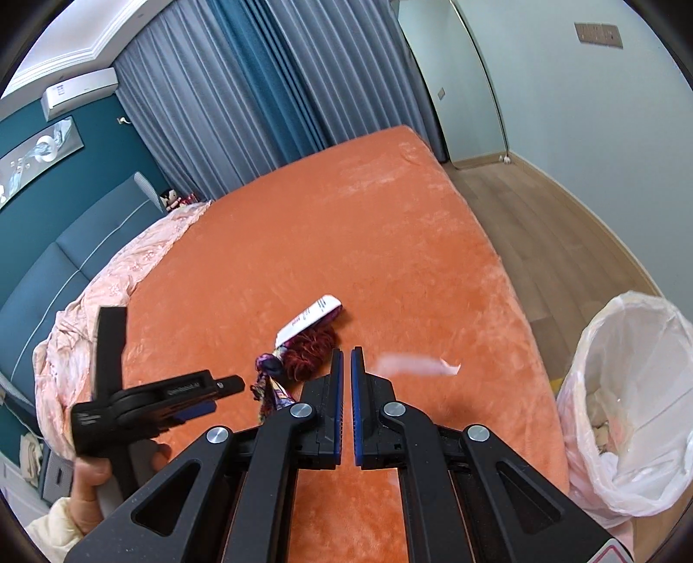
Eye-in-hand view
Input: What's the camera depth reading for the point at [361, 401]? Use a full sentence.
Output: As far as I can tell, the point at [361, 401] is 89 mm from the camera.
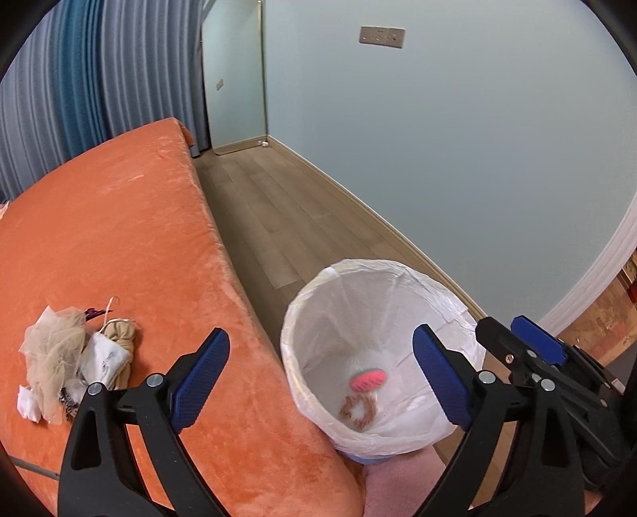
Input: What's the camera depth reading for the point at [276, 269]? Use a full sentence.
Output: As far as I can tell, the point at [276, 269] is 989 mm from the camera.
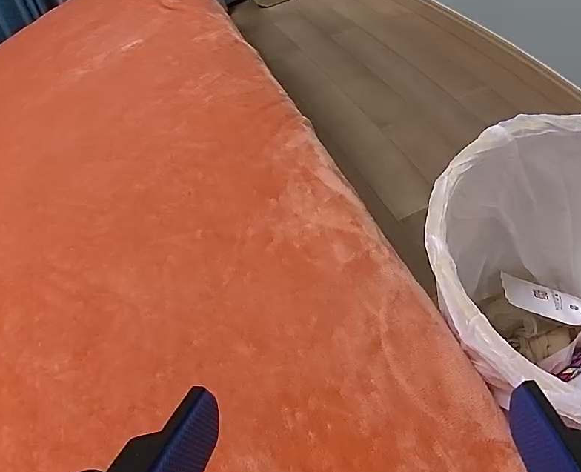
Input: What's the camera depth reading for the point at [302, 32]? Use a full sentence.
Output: As far as I can tell, the point at [302, 32] is 1622 mm from the camera.
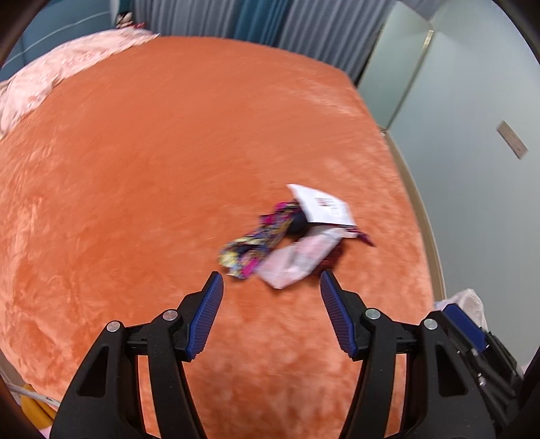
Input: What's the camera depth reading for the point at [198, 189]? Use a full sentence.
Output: As far as I can tell, the point at [198, 189] is 294 mm from the camera.
